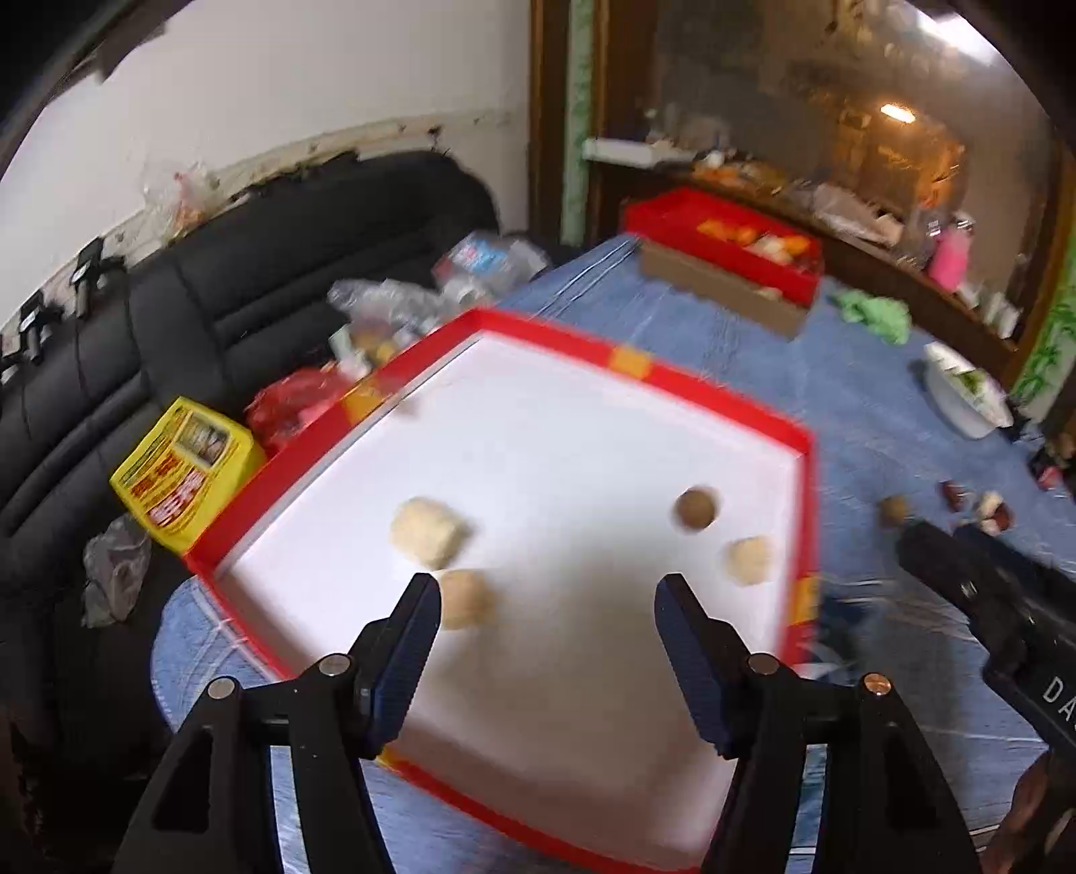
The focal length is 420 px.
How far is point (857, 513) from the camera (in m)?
0.22
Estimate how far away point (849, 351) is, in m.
0.37
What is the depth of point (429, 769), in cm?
12.6
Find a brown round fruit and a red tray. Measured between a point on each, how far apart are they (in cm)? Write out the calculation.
Brown round fruit: at (697, 508), depth ≈ 20.3 cm
Red tray: at (670, 210), depth ≈ 51.5 cm
Offset across the image ≈ 43.8 cm
Depth offset = 51.5 - 20.3 = 31.2 cm
Total distance = √(offset across the image² + depth offset²) = √(43.8² + 31.2²) = 53.8 cm
